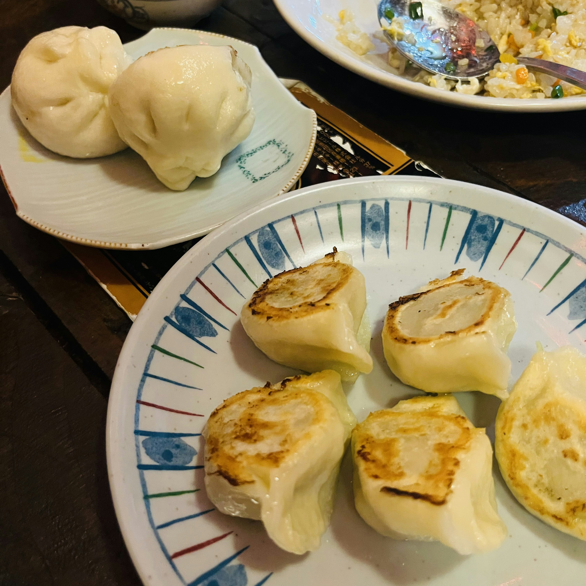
> Does the pan-fried dumpling at <281, 456> measure less than 4 centimetres from side to side?
Nope
> In this image, is the steamed bun at <183, 109> narrower than 3 centimetres?
Nope
> Quick one: the pan-fried dumpling at <281, 456> or the steamed bun at <183, 109>, which is farther out from the camera?
The steamed bun
> What's the straight distance from the steamed bun at <183, 109> over to the pan-fried dumpling at <281, 456>?
19.3 centimetres
